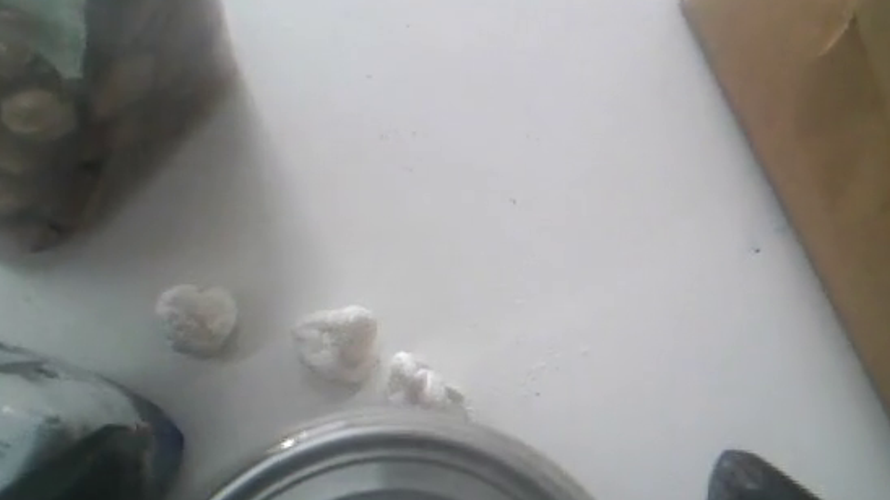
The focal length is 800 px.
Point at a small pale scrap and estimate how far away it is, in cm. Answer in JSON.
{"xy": [198, 315], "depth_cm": 21.9}
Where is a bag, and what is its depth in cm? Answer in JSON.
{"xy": [72, 47], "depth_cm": 19.1}
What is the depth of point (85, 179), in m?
0.215
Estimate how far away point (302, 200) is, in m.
0.241
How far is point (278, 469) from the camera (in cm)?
10.5
